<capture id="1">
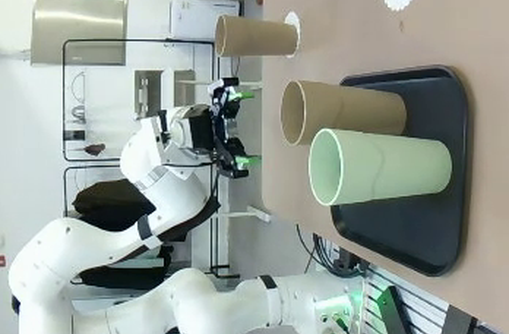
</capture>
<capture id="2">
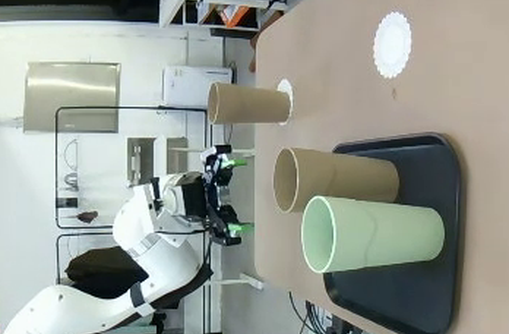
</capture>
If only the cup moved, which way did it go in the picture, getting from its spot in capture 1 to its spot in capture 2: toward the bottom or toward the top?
toward the bottom

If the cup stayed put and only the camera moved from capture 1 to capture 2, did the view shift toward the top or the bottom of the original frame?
the top

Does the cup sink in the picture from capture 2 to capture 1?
no

